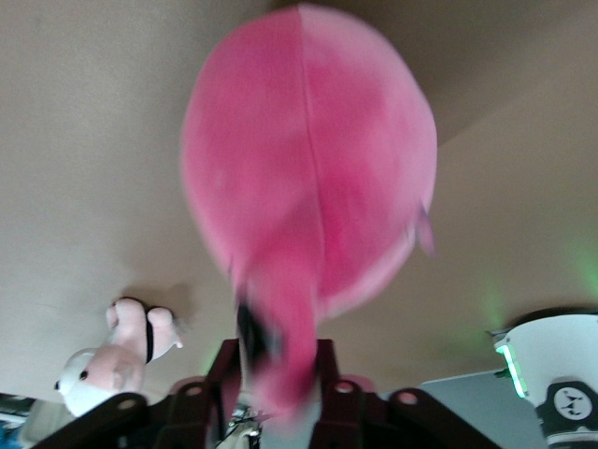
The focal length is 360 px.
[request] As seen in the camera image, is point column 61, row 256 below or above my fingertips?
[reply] above
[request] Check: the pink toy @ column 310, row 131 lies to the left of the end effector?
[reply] no
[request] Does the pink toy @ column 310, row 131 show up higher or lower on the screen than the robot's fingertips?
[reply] higher
